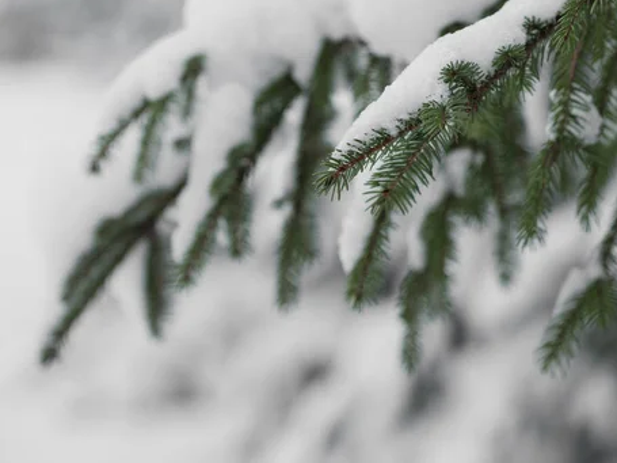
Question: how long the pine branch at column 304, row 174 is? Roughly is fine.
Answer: Somewhere around 20 centimeters.

